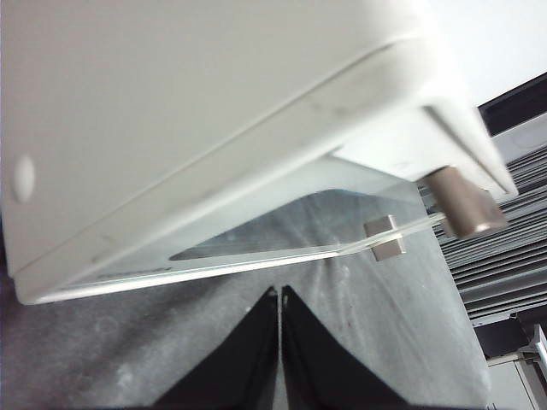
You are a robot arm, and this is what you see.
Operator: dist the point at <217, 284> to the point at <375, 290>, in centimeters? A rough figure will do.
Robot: 31 cm
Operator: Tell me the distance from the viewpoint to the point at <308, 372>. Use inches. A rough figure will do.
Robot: 3 in
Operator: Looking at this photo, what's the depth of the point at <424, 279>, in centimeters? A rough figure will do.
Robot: 76 cm
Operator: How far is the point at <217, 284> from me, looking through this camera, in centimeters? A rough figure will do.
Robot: 30 cm
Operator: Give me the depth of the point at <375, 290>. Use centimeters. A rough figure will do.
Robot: 55 cm
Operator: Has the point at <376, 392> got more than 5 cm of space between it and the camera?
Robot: yes
